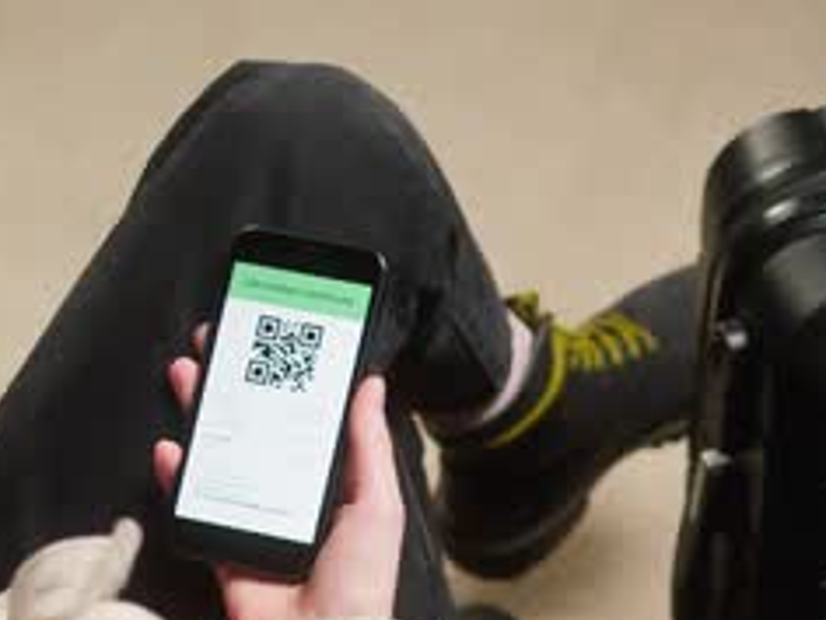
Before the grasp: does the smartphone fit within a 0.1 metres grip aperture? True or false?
True.
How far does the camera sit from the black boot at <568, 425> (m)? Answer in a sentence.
It's about 1.51 metres away.
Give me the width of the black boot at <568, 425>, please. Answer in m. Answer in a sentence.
It's about 0.11 metres across.
